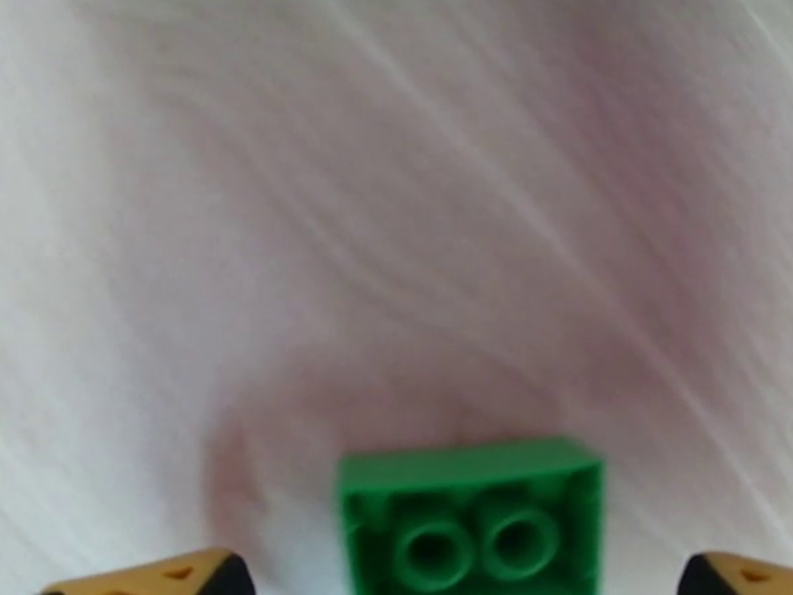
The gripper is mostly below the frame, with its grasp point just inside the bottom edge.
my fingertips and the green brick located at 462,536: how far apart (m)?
~0.010 metres
